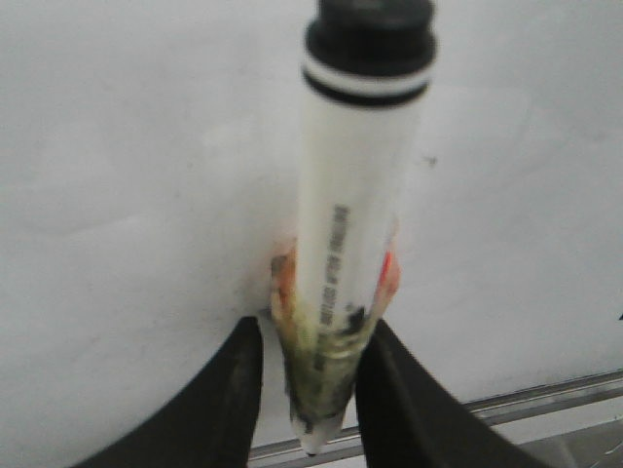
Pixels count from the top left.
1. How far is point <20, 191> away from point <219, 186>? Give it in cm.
Somewhere around 3.4 centimetres.
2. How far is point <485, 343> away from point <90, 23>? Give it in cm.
Somewhere around 15.2 centimetres.
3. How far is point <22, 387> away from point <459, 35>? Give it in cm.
Somewhere around 13.4 centimetres.
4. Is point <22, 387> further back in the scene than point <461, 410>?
yes
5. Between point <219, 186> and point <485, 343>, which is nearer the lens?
It's point <219, 186>.
